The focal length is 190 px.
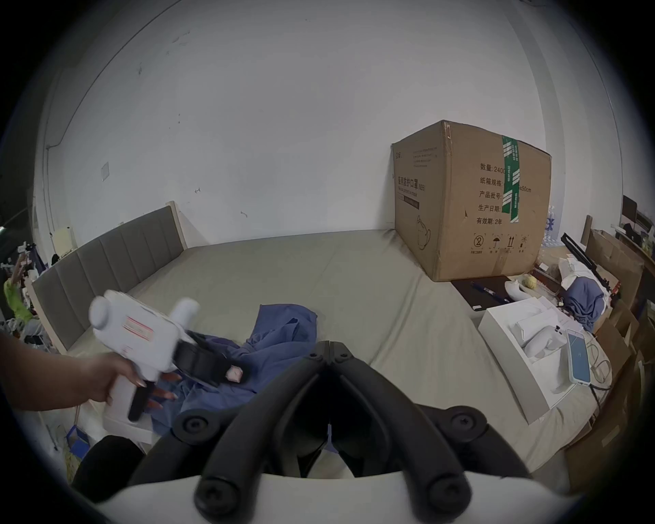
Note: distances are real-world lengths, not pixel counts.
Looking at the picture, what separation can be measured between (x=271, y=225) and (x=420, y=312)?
0.99 m

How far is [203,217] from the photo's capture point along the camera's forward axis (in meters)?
1.16

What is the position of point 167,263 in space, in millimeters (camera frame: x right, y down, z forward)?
(-1082, 10, 1029)

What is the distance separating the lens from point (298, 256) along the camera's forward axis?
0.85 meters

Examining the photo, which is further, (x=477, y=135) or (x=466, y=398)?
(x=477, y=135)

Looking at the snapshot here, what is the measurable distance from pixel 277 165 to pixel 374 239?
68.2cm

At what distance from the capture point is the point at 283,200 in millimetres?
1091

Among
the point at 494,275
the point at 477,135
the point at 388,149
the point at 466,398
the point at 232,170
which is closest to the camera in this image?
the point at 466,398

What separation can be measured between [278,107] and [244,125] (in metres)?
0.23

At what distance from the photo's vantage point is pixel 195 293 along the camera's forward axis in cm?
62.7

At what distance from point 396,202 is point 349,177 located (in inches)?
11.81

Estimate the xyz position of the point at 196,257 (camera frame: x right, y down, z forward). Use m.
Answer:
(-0.801, -0.031, 1.019)

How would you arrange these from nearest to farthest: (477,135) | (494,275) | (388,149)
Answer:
1. (477,135)
2. (494,275)
3. (388,149)

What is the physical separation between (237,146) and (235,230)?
0.54 metres

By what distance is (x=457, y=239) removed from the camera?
503mm

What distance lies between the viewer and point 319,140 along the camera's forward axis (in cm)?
92.6

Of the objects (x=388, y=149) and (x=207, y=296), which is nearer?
(x=207, y=296)

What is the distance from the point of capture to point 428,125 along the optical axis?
82.1cm

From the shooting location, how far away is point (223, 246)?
1.12 metres

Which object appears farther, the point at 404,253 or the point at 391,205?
the point at 391,205

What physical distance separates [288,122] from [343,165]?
40.0cm

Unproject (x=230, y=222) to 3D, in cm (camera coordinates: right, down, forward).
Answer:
(-63.8, -26.1, 116.8)

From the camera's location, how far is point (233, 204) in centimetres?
111.4
